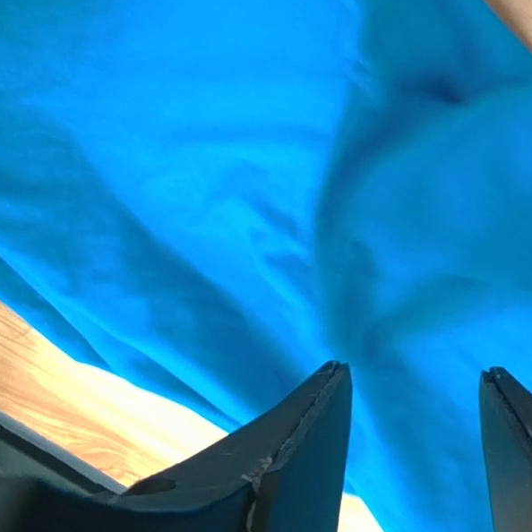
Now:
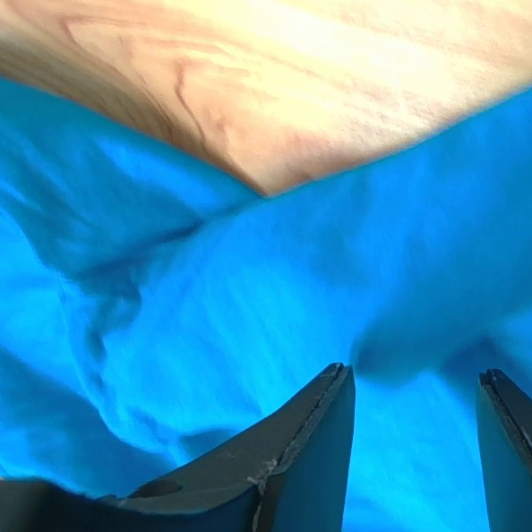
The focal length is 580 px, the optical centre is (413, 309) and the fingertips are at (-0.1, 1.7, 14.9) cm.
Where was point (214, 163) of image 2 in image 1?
[511, 28]
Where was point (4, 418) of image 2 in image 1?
[127, 284]
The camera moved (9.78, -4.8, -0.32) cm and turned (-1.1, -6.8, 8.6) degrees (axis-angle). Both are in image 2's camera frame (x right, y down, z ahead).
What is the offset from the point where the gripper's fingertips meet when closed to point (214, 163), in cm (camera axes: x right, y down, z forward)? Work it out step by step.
In image 1: (511, 28)
Lens distortion: small
Without the rotation = (511, 28) rotated by (1.1, 6.8, -8.6) degrees = (539, -10)
Shift in x = 539 - 214 = 325 px
Pixels from centre = 539 - 413 = 126 px
Depth = (focal length × move right - pixels from centre × move ahead) / shift = (580 × 9.78 - 126 × (-0.32)) / 325 = (5672.4 - (-40.32)) / 325 = 5712.72 / 325 = 17.6 cm
Right of the camera = (x - centre x) × depth / focal length = (214 - 413) × 17.6 / 580 = -6.0 cm
Down from the camera = (y - centre y) × depth / focal length = (163 - 309) × 17.6 / 580 = -4.4 cm
From the fingertips = (right, down, depth) - fingertips = (-6.0, -4.4, 17.6) - (-0.1, 1.7, 14.9) = (-5.9, -6.1, 2.7) cm
Between the fingers? no
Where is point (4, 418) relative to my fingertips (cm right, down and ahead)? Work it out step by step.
In image 1: (127, 284)
Lens distortion: small
Without the rotation = (127, 284) rotated by (1.1, 6.8, -8.6) degrees = (207, 310)
Shift in x = 207 - 4 = 203 px
Pixels from centre = 207 - 413 = -206 px
Depth = (focal length × move right - pixels from centre × move ahead) / shift = (580 × 9.78 - (-206) × (-0.32)) / 203 = (5672.4 - 65.92) / 203 = 5606.48 / 203 = 27.6 cm
Right of the camera ≈ -19.7 cm
Down from the camera ≈ 5.3 cm
From the fingertips = (right, down, depth) - fingertips = (-19.7, 5.3, 27.6) - (-0.1, 1.7, 14.9) = (-19.6, 3.6, 12.7) cm
Between the fingers? no
